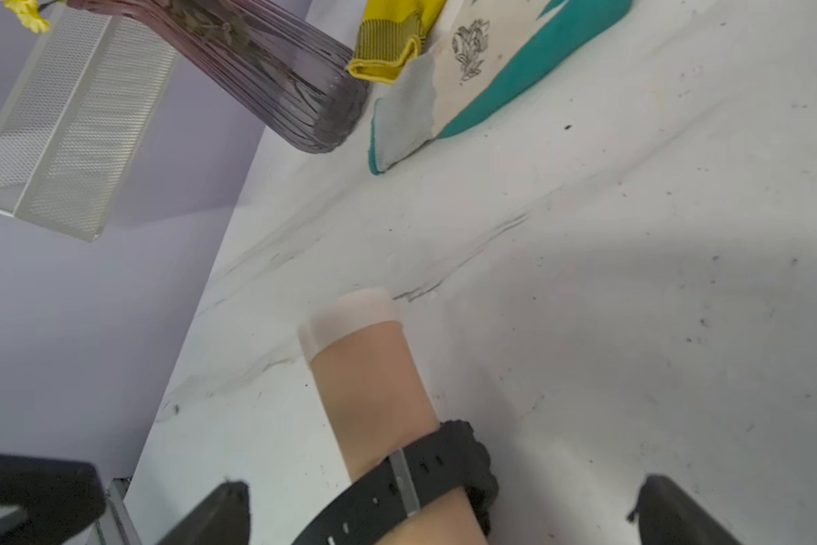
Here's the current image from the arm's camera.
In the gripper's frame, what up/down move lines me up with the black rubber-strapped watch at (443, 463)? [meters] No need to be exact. Down by 0.06 meters
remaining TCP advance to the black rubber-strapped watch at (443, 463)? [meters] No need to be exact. 0.06 meters
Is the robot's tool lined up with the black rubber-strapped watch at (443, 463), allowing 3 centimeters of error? No
